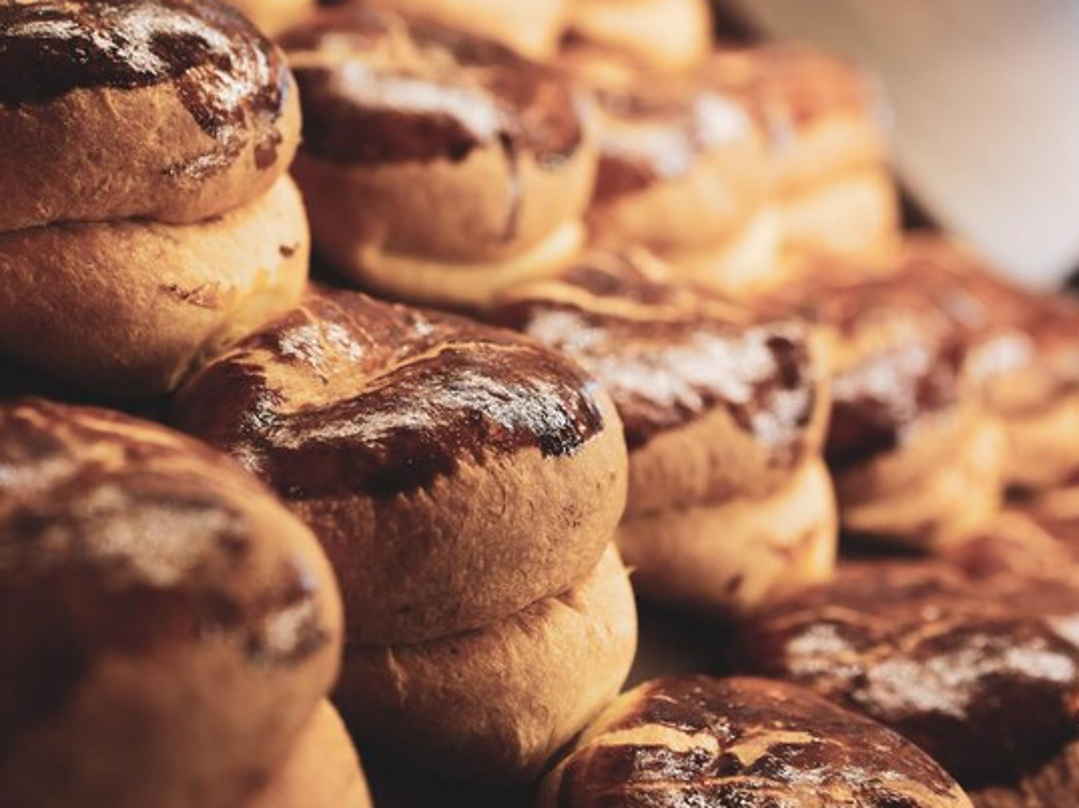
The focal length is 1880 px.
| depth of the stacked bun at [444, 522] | 40.4 cm |
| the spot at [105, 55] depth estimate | 40.8 cm |
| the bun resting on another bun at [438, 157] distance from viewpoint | 50.6 cm |
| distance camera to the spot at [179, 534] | 33.9 cm |
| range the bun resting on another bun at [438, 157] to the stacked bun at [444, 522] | 13.6 cm |
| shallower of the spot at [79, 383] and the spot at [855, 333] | the spot at [79, 383] |
